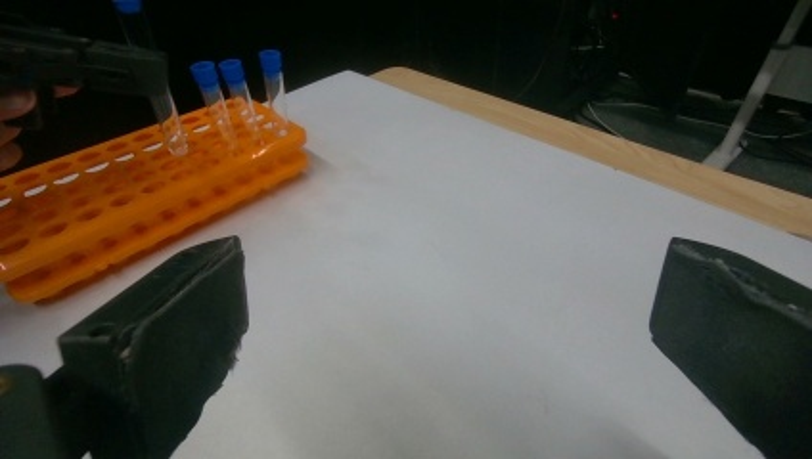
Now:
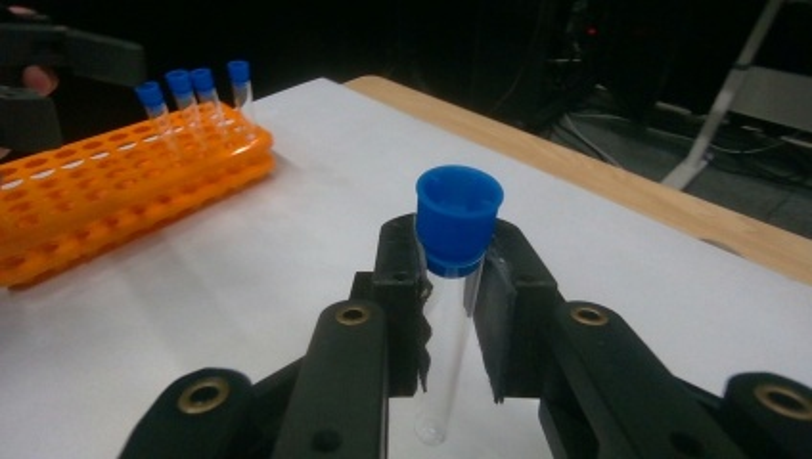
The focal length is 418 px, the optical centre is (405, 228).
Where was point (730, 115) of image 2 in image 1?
[766, 99]
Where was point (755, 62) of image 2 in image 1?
[797, 41]
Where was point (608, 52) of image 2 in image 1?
[631, 38]
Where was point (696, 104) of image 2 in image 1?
[727, 89]
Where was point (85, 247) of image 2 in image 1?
[113, 257]
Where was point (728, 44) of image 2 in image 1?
[763, 24]
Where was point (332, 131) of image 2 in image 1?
[364, 125]
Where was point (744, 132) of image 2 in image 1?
[780, 117]
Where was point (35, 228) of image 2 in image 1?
[60, 238]
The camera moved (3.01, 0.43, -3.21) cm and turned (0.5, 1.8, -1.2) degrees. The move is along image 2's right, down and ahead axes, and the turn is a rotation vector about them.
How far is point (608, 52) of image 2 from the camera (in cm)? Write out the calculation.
In image 1: (631, 38)
Lens distortion: small
Corrected for the turn = (631, 38) rotated by (-0.5, -1.8, 1.2) degrees = (617, 50)
Parallax in x = 617 - 608 = 9 px, too small to triangulate
Depth by eye: about 187.7 cm
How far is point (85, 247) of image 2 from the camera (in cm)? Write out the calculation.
In image 1: (113, 257)
Lens distortion: small
Corrected for the turn = (113, 257) rotated by (-0.5, -1.8, 1.2) degrees = (92, 255)
Parallax in y = 255 - 247 = 8 px, too small to triangulate
Depth by eye: about 33.0 cm
